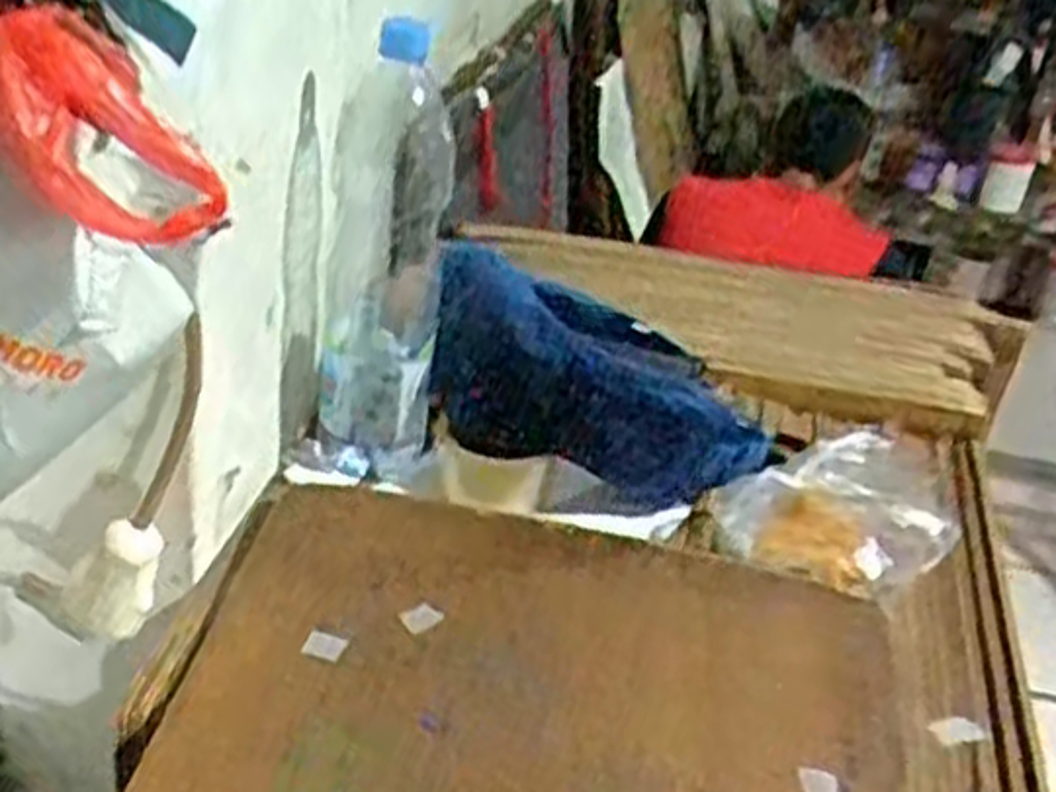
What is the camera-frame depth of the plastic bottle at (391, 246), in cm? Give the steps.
Opposite edges: (408, 17), (371, 476)
True span across the line of sight ≈ 34.1 cm
Span in the image = √((408 - 371)² + (476 - 17)²) = 460 px
Focal length ≈ 1330 px
Distance = focal length · true span / span in the image = 1330 · 34.1 / 460 = 98.6 cm
